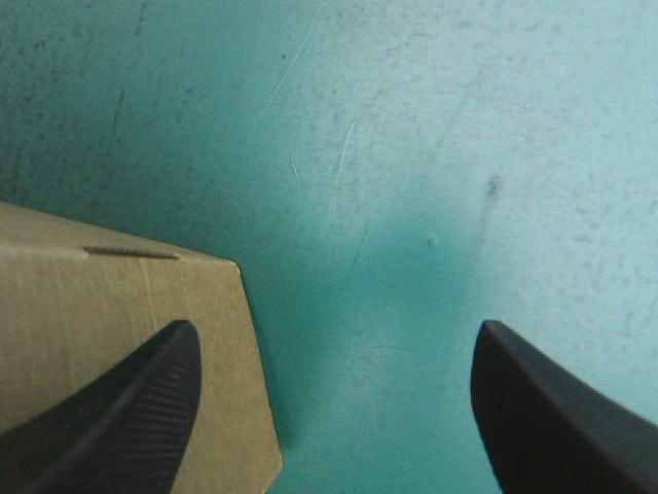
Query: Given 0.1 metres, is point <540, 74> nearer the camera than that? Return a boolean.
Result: false
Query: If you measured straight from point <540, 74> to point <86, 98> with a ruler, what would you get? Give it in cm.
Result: The Euclidean distance from point <540, 74> to point <86, 98> measures 22.5 centimetres.
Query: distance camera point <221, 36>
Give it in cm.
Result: From the viewpoint of this photo, point <221, 36> is 25.5 centimetres away.
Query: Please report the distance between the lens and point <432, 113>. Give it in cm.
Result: Point <432, 113> appears at a camera distance of 23.8 centimetres.
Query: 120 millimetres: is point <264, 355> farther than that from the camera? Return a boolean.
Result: true
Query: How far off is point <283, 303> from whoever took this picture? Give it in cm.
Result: From where the picture was taken, point <283, 303> is about 25.5 centimetres away.
